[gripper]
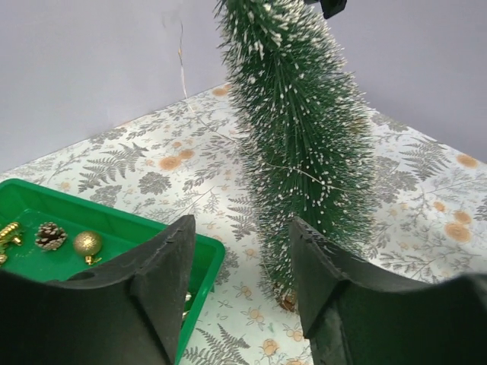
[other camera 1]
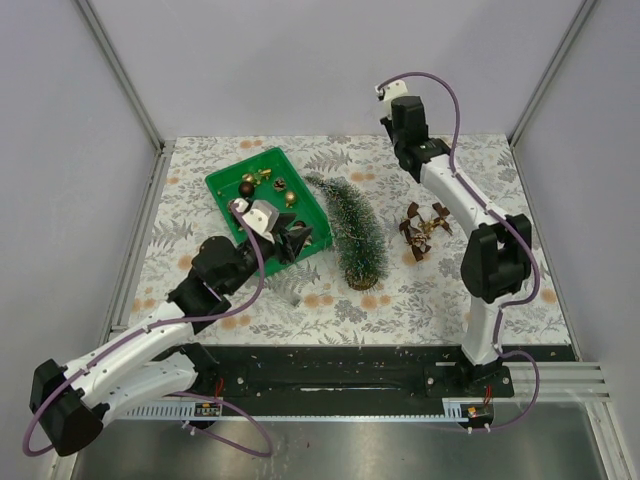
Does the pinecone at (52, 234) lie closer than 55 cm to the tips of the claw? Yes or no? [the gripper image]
yes
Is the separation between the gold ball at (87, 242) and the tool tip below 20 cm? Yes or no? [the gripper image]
no
